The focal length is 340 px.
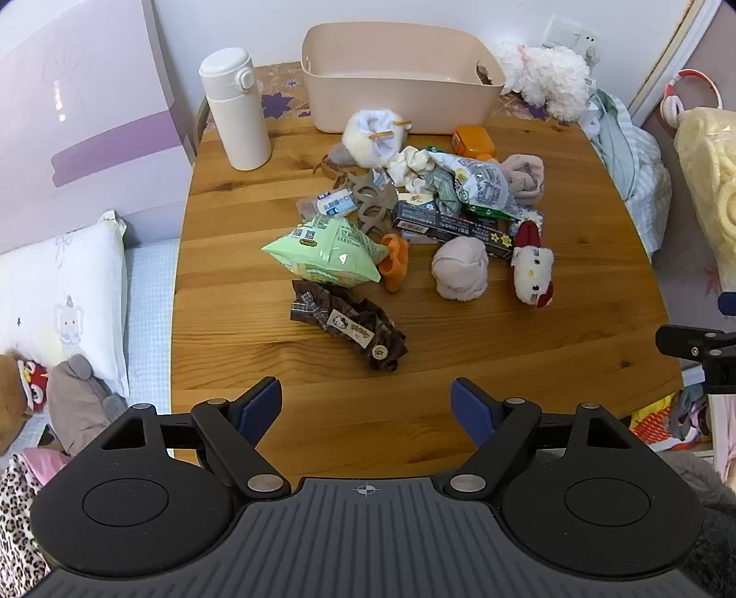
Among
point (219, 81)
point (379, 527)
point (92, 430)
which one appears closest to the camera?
point (379, 527)

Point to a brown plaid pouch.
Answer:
(350,328)

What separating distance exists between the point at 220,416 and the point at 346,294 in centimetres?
28.2

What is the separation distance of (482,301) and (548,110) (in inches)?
19.28

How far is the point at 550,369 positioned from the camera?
15.07 inches

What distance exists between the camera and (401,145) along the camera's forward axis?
0.455 m

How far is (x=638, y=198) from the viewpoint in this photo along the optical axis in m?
0.576

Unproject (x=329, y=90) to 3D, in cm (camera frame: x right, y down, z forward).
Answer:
(-5.7, -30.3, 40.3)

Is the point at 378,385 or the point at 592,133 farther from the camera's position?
the point at 592,133

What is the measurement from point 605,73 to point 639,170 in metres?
0.290

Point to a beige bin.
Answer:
[395, 78]

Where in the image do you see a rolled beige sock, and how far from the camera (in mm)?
(460, 269), 362 mm

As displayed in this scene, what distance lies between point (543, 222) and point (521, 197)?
0.220 ft

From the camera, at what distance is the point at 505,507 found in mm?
54

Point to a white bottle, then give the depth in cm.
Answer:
[237, 111], 35.4 cm

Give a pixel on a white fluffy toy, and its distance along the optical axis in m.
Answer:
(547, 78), 0.488 m

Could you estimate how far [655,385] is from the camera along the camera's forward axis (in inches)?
15.15

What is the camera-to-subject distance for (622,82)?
0.582 metres

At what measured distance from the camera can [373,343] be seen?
0.341 m

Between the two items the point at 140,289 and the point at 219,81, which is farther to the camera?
the point at 140,289

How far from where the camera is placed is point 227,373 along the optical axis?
1.166ft

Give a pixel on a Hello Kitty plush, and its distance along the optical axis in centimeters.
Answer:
[532,266], 36.7 centimeters

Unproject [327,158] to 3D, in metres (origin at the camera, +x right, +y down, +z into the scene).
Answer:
(-0.062, -0.214, 0.450)
